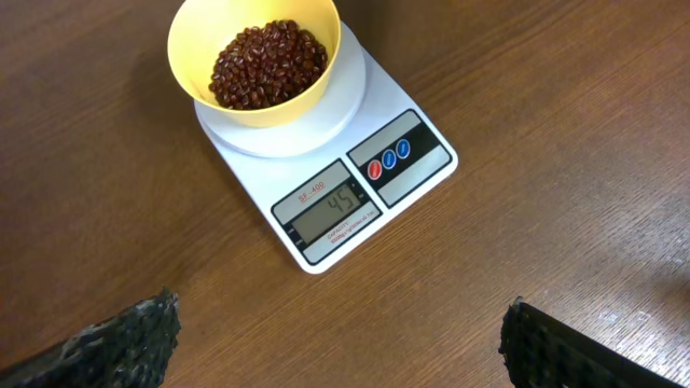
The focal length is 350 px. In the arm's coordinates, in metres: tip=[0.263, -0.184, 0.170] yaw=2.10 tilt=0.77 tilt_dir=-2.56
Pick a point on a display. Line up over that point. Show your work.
Display: at (336, 205)
Spot straight below the gripper: (356, 313)
Gap right in the image ≈ -0.014 m
Gap up in the image ≈ 0.079 m
Image right, in the arm's axes = (cos(yaw), sin(yaw)) = (cos(2.10), sin(2.10)) = (-0.505, 0.863)
Image up, in the arm's axes = (-sin(yaw), cos(yaw)) = (-0.863, -0.505)
Move = gap right × image right + gap up × image up = -0.014 × (-0.505, 0.863) + 0.079 × (-0.863, -0.505) = (-0.061, -0.052) m
Target = tip + move = (0.263, -0.184) + (-0.061, -0.052) = (0.202, -0.236) m
Length of the move = √((-0.061)² + (-0.052)²) = 0.080 m
Lined up before the move (within 0.02 m)? 0.080 ≥ 0.02, so no
